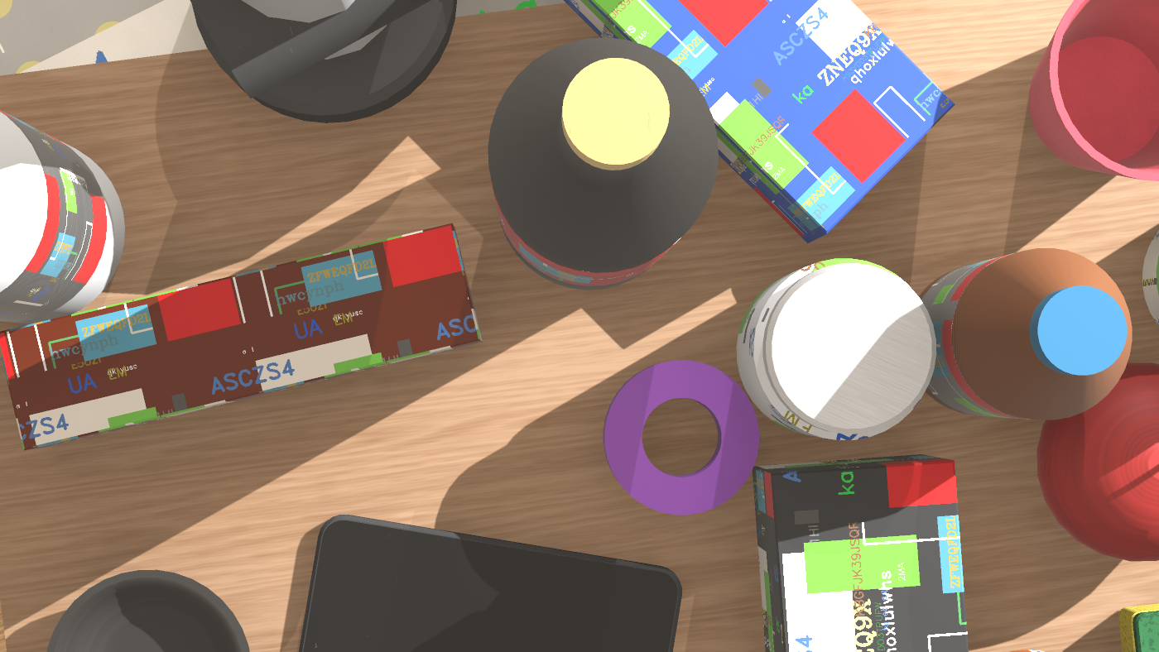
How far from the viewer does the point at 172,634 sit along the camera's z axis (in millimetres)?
932

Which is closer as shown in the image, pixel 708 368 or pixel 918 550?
pixel 918 550

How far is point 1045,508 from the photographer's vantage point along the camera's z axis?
3.099ft

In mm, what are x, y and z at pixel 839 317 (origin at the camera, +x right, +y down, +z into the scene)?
(95, -3, 846)

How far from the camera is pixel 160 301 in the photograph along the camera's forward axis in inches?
35.56

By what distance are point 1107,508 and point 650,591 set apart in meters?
0.185

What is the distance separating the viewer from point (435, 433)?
940 mm

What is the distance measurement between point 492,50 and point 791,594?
256 millimetres

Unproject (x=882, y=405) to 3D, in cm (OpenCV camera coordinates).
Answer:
(11.1, 2.9, 84.5)

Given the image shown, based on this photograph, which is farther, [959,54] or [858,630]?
[959,54]

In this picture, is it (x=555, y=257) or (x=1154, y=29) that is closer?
(x=555, y=257)

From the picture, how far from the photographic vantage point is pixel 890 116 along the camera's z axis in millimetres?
885

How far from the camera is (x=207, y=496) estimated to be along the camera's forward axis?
0.938 metres

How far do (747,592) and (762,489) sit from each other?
0.057m

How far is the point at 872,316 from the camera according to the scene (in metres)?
0.846

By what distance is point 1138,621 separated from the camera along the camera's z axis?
0.915 metres

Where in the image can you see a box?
(238, 337)

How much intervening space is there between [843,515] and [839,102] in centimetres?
15.8
